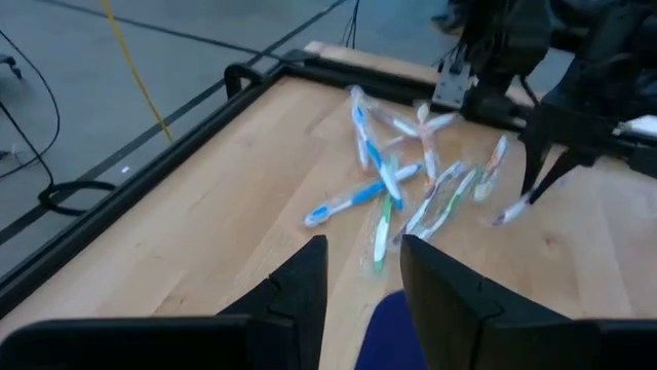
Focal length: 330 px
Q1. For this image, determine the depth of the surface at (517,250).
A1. Somewhere near 36.9 cm.

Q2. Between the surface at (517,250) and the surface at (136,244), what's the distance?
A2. Roughly 41.4 cm in a straight line.

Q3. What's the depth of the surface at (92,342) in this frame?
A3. 3.6 cm or so.

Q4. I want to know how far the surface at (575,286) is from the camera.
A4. 34.0 cm or so.

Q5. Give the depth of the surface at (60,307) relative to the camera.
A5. 29.3 cm or so.

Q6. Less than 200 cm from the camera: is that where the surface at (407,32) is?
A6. Nope.

